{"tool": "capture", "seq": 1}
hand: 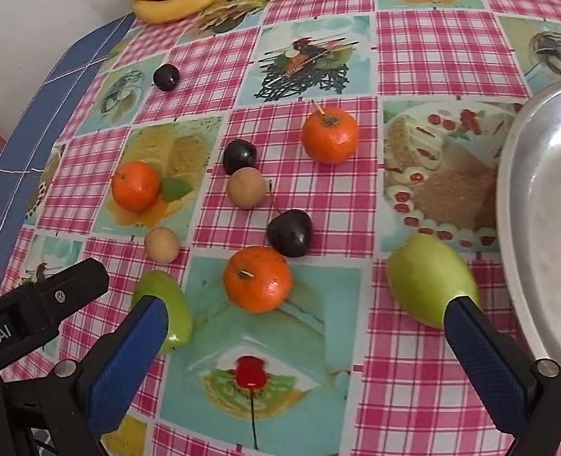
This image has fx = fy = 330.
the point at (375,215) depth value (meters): 0.189
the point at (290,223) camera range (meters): 0.184
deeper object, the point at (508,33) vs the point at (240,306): point at (508,33)
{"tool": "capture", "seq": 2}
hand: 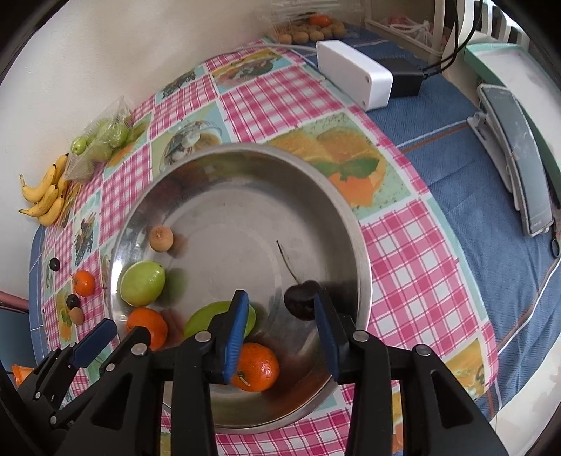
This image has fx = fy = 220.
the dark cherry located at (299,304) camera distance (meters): 0.133
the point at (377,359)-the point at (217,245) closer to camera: point at (377,359)
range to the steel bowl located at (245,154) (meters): 0.166
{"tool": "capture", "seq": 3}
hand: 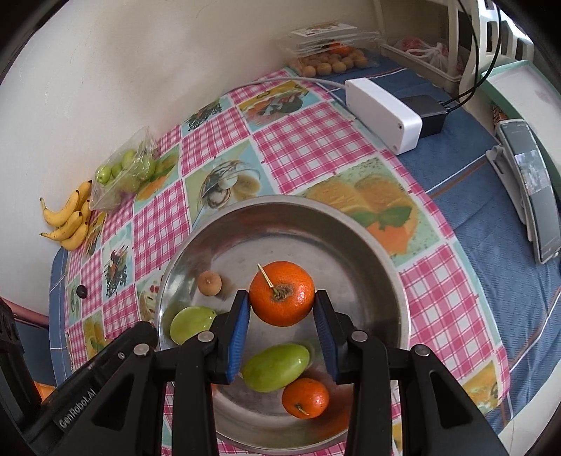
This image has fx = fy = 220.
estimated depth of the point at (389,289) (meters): 0.139
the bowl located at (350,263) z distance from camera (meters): 0.175
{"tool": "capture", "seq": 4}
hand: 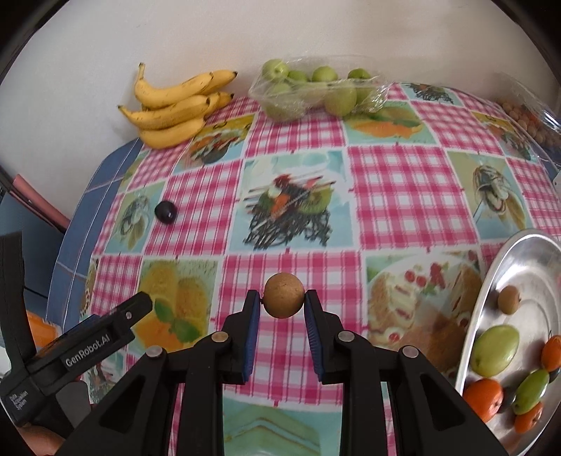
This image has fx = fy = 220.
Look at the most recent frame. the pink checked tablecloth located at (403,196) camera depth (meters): 0.177
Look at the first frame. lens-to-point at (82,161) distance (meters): 0.322
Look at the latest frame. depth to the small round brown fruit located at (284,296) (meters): 0.113
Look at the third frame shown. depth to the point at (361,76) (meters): 0.270
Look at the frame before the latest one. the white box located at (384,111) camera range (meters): 0.180
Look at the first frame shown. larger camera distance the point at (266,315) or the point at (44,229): point at (44,229)
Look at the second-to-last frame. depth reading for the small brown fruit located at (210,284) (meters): 0.199
